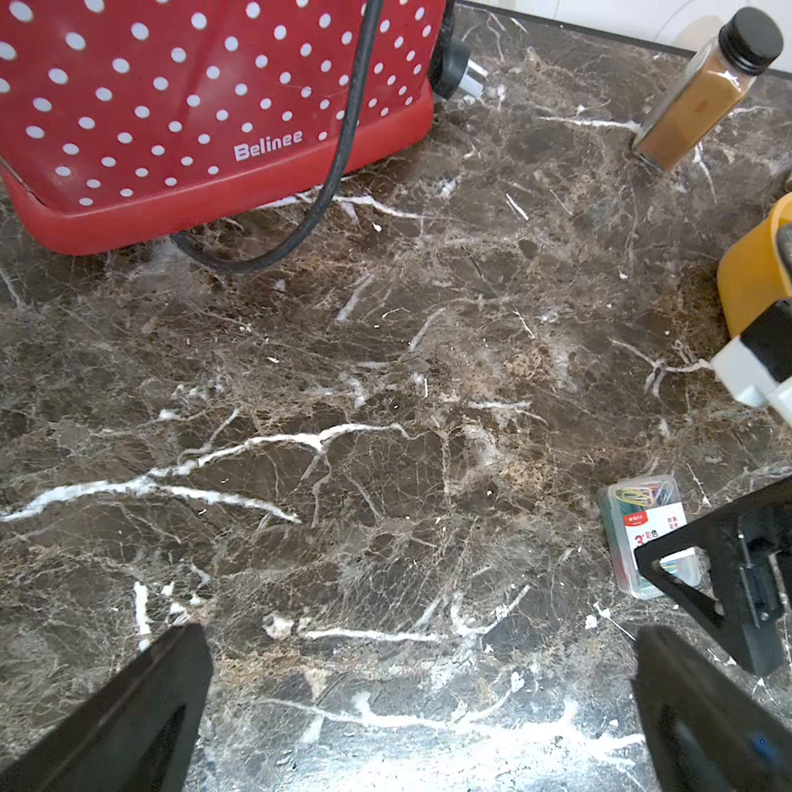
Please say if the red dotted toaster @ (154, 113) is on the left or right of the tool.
Left.

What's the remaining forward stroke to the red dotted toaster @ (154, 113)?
18.5 cm.

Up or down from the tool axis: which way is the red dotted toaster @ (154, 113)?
Up.

